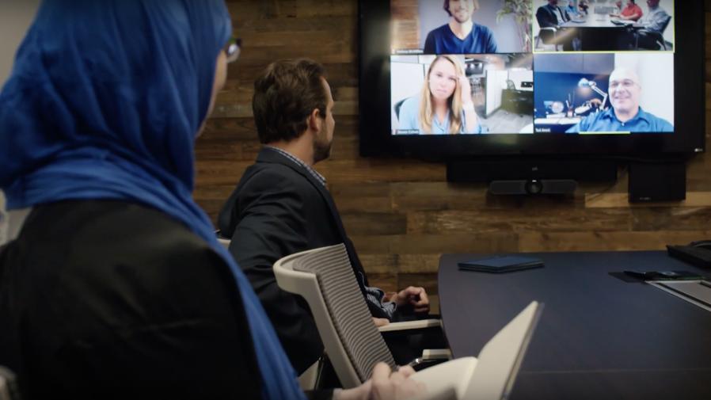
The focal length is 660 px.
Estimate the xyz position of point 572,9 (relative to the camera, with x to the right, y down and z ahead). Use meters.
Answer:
(1.23, -1.08, 3.76)

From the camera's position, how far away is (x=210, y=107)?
951 millimetres

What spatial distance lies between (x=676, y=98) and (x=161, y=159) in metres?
3.63

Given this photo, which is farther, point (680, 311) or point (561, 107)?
point (561, 107)

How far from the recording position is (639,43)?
375cm

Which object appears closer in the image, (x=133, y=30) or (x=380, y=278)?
(x=133, y=30)

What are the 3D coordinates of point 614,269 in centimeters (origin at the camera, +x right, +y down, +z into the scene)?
(87, 23, 222)

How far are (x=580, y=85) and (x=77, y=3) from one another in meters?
3.42

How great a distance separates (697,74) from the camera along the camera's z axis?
12.3ft

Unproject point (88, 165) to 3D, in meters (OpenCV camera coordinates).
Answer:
(-0.30, -0.04, 0.74)

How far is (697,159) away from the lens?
3.87 m

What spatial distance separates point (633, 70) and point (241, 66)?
2251mm

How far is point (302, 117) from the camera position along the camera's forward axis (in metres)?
2.33

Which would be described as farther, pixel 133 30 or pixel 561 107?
pixel 561 107

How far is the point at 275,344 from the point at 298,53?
10.3 ft

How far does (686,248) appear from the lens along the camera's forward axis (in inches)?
95.5

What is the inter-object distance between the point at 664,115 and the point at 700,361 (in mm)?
2921

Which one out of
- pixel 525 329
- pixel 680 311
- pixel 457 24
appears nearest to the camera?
pixel 525 329

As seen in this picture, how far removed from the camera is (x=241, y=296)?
2.43ft

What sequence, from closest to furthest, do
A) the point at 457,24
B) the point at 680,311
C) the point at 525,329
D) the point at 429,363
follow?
the point at 525,329 < the point at 680,311 < the point at 429,363 < the point at 457,24

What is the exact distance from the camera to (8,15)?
3.60 meters

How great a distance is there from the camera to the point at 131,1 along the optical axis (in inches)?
30.9

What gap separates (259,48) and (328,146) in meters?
1.63
